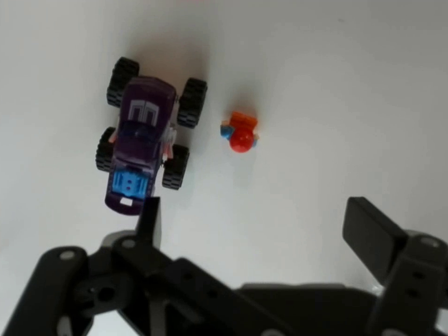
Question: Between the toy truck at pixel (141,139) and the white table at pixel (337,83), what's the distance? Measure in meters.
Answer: 0.120 meters

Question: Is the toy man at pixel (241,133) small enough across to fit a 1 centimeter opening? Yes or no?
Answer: no

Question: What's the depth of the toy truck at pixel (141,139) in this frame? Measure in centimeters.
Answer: 17.9 centimeters

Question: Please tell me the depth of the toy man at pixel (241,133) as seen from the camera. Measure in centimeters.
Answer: 20.9 centimeters

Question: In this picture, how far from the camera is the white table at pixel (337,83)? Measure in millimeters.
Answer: 202 millimeters

